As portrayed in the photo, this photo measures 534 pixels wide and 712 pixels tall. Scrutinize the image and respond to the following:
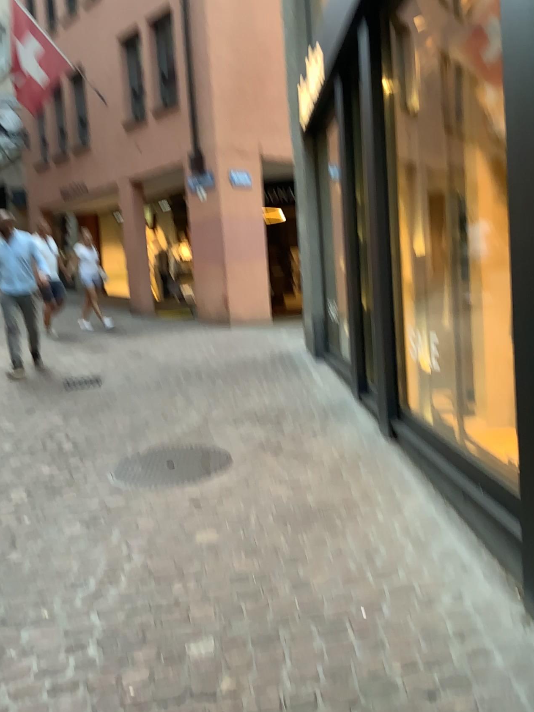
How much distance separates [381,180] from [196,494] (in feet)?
6.86

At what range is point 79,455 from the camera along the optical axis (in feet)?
14.1

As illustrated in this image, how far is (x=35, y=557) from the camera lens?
2.92 meters

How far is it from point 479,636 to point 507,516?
462 millimetres

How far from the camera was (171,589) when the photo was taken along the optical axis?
8.36 ft

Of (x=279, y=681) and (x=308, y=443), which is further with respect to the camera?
(x=308, y=443)

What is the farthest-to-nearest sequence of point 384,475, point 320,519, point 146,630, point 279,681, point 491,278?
point 491,278 > point 384,475 > point 320,519 > point 146,630 > point 279,681

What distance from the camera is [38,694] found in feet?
6.64

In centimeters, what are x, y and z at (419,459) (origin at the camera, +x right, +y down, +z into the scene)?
(78, 53, 349)

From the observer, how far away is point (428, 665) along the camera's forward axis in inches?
77.4

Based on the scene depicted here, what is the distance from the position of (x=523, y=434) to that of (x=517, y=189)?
2.37 feet

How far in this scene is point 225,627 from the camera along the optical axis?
88.9 inches

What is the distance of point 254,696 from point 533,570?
0.91 meters

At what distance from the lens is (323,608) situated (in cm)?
231

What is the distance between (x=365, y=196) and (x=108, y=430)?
7.88 ft

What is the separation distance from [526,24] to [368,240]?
2.23 m

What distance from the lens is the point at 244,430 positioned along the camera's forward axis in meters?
4.52

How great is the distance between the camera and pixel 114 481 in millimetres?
3766

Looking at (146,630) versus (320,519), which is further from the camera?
(320,519)

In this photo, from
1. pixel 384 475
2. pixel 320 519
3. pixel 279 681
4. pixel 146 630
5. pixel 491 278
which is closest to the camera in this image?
pixel 279 681

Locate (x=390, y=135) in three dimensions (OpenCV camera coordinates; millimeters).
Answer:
(727, -1297, 3939)

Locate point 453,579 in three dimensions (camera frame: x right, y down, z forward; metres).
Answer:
(0.66, 0.79, 2.40)

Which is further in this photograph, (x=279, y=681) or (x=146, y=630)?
(x=146, y=630)
